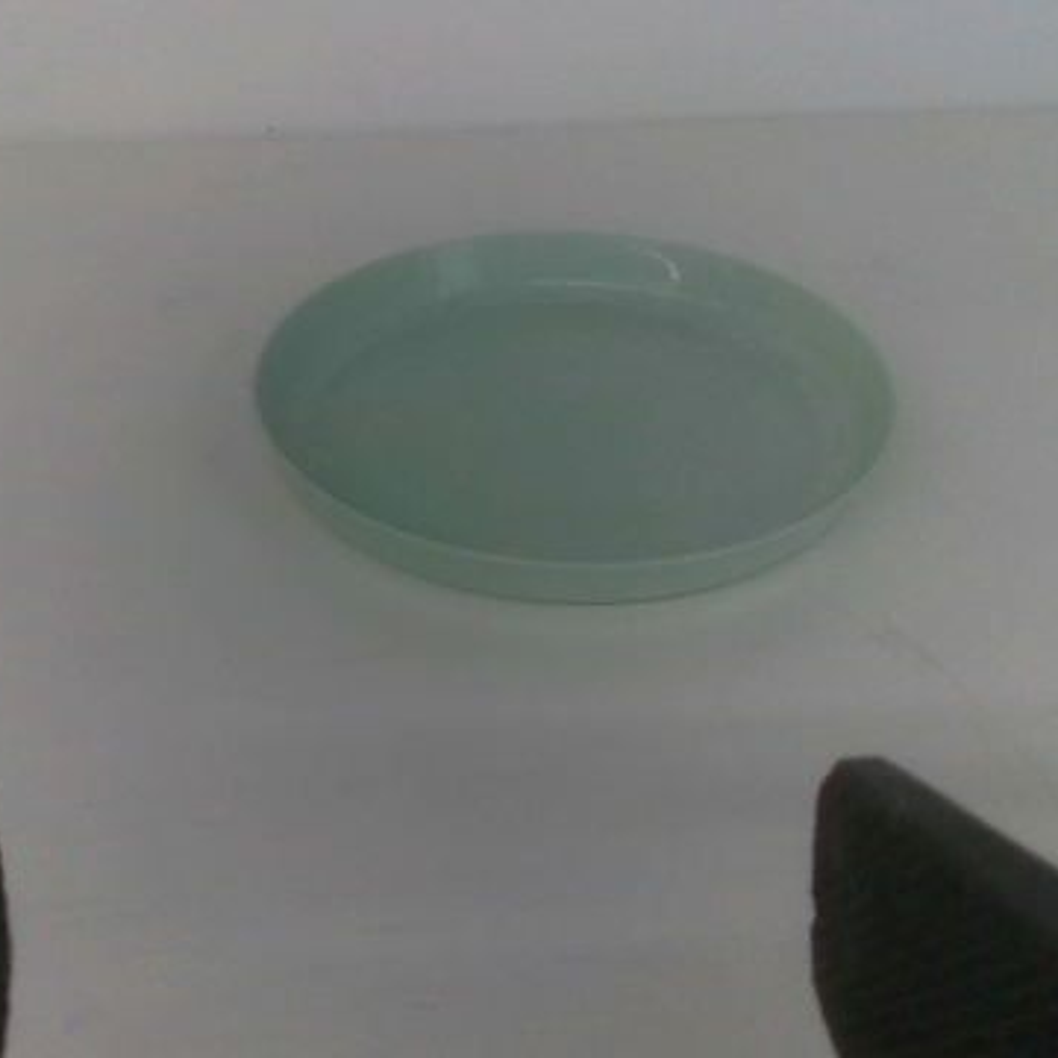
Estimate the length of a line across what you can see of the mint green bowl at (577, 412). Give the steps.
True size ~ 18.4 cm
Edge pixels: (263, 417), (891, 417)
Size in the image = 891 - 263 = 628 px
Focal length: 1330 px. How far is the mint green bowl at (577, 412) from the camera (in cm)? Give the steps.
Depth = focal length * true size / size in the image = 1330 * 18.4 / 628 = 39.0 cm
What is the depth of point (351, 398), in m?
0.42
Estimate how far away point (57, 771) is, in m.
0.30
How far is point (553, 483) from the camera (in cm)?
38.3
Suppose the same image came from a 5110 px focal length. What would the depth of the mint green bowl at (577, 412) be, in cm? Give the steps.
Depth = focal length * true size / size in the image = 5110 * 18.4 / 628 = 149.7 cm
